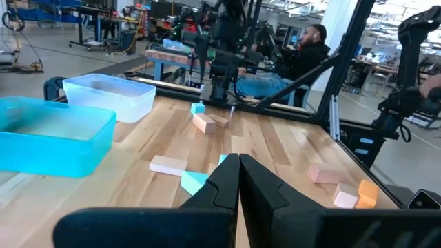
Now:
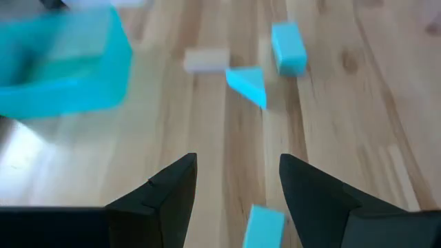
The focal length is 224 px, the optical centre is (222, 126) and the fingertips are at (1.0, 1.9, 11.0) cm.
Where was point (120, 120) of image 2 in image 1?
[76, 189]
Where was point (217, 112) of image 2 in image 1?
[166, 200]
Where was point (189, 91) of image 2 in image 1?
[147, 182]
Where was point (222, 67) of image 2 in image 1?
[180, 171]
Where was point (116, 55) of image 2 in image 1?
[102, 140]
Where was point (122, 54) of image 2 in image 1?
[106, 143]
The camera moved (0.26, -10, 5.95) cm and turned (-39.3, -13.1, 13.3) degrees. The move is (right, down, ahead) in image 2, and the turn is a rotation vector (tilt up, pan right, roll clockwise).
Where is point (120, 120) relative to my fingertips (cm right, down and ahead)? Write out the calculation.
Same point in image 1: (76, 189)
Lens distortion: small
Without the rotation = (76, 189) rotated by (39.3, 13.1, -13.3) degrees = (139, 55)
Disparity in y = 55 - 120 = -65 px
Pixels from centre = 55 - 126 = -71 px
Depth = (focal length × move down - pixels from centre × move ahead) / disparity = (224 × (-10) - (-71) × 5.95) / (-65) = (-2240 - (-422.45)) / (-65) = -1817.55 / (-65) = 28.0 cm
Right of the camera = (x - centre x) × depth / focal length = (120 - 222) × 28.0 / 224 = -12.8 cm
Down from the camera = (y - centre y) × depth / focal length = (120 - 126) × 28.0 / 224 = -0.8 cm
From the fingertips = (right, down, depth) - fingertips = (-12.8, -0.8, 28.0) - (1.0, 1.9, 11.0) = (-13.8, -2.7, 17.0) cm
If I closed now, would that point be between the fingertips? no
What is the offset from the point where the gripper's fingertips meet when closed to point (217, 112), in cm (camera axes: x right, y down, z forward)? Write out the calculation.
Same point in image 1: (166, 200)
Lens distortion: small
Without the rotation = (166, 200) rotated by (39.3, 13.1, -13.3) degrees = (219, 46)
Disparity in y = 46 - 112 = -66 px
Pixels from centre = 46 - 126 = -80 px
Depth = (focal length × move down - pixels from centre × move ahead) / disparity = (224 × (-10) - (-80) × 5.95) / (-66) = (-2240 - (-476)) / (-66) = -1764 / (-66) = 26.7 cm
Right of the camera = (x - centre x) × depth / focal length = (217 - 222) × 26.7 / 224 = -0.6 cm
Down from the camera = (y - centre y) × depth / focal length = (112 - 126) × 26.7 / 224 = -1.7 cm
From the fingertips = (right, down, depth) - fingertips = (-0.6, -1.7, 26.7) - (1.0, 1.9, 11.0) = (-1.6, -3.6, 15.7) cm
If I closed now, would that point be between the fingertips? no
